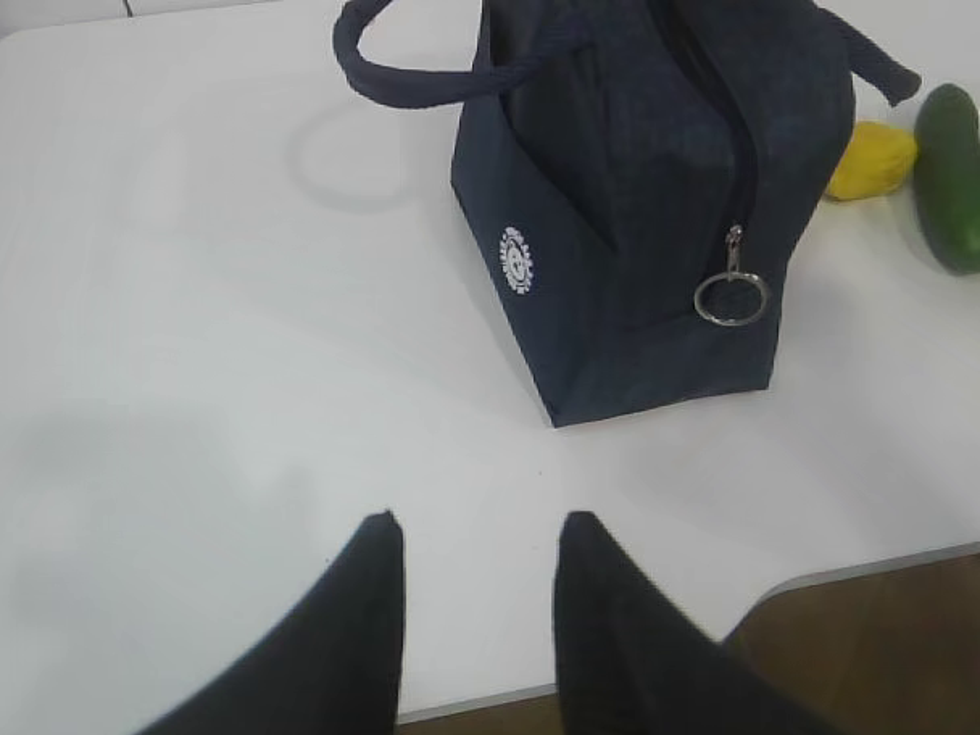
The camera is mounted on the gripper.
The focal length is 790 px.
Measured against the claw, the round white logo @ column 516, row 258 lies right.
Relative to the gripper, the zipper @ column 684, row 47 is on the right.
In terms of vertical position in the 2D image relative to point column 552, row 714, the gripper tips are further up.
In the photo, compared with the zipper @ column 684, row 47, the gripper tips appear lower.
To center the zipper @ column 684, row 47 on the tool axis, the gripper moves 0.08 meters right and 0.08 meters up.
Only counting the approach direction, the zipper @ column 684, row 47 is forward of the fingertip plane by 0.24 meters.
